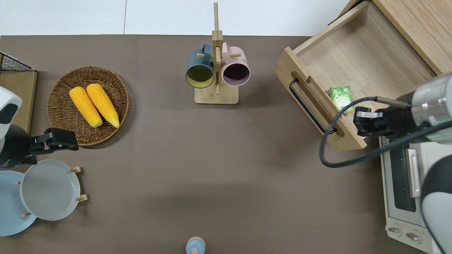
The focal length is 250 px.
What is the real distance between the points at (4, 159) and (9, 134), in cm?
3.9
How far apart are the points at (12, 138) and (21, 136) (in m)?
0.018
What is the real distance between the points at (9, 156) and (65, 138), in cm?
8.8
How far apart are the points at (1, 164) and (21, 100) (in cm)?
10.5
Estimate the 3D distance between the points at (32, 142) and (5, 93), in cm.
10.1
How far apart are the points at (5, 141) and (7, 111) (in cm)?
5.3
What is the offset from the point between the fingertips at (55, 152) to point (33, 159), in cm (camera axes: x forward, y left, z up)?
-0.9, 3.9, -1.5
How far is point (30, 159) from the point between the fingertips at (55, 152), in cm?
4.5
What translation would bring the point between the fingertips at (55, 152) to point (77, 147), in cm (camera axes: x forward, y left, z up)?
0.0, -4.7, 1.0
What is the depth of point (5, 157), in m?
0.368
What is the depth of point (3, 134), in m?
0.346
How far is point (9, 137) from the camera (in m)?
0.370
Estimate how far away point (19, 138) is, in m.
0.387
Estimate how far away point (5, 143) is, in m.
0.364
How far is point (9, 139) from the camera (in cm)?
36.8
